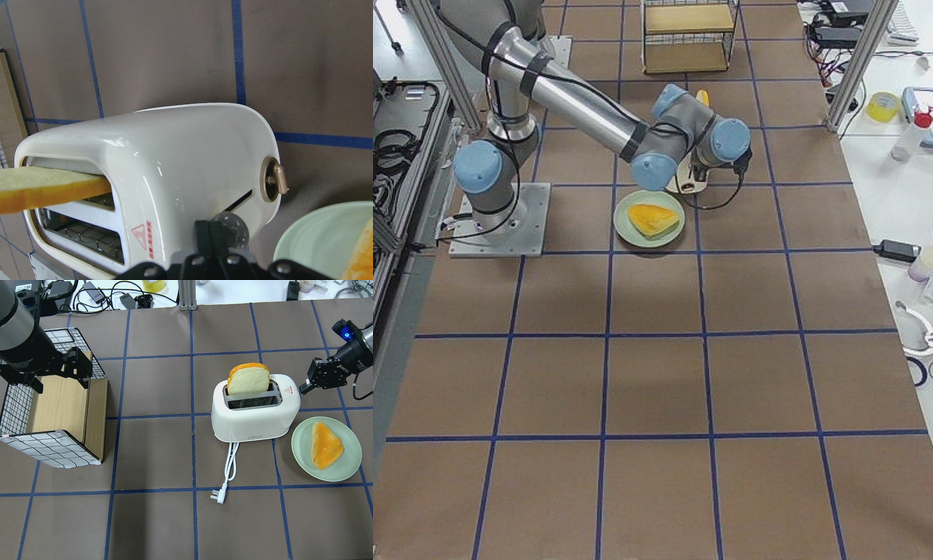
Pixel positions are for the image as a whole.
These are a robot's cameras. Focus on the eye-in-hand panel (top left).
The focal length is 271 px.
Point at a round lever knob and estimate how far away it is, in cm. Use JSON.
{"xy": [231, 229], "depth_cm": 15.2}
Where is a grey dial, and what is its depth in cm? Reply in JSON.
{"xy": [272, 180], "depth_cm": 23.1}
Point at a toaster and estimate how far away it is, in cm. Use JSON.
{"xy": [186, 151], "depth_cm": 17.2}
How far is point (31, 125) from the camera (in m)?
0.60
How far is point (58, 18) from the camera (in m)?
0.43
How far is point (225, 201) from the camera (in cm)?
18.0
